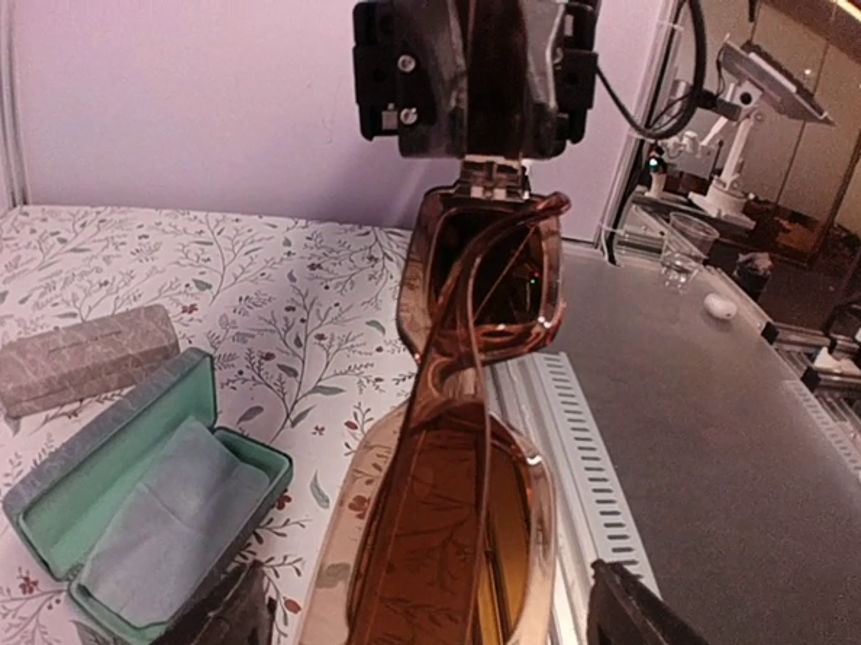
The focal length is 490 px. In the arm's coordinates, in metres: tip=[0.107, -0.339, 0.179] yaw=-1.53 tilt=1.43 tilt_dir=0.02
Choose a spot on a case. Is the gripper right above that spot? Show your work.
Case: pixel (60, 508)
Where the gripper would land: (429, 590)
Offset right in the picture ≈ -0.171 m
Offset up in the picture ≈ 0.063 m
Picture right, in the arm's axes = (cos(yaw), sin(yaw)) = (cos(-1.53), sin(-1.53)) = (0.041, -0.999)
Picture up, in the arm's axes = (-sin(yaw), cos(yaw)) = (0.999, 0.041)
Move = offset right · picture right + offset up · picture up = -0.171 · (0.041, -0.999) + 0.063 · (0.999, 0.041) = (0.056, 0.173) m
Target = tip + move = (0.107, -0.339) + (0.056, 0.173) = (0.163, -0.166) m
Length of the move = √(0.056² + 0.173²) = 0.182 m
Lined up (within 0.02 m)? 0.182 ≥ 0.02, so no
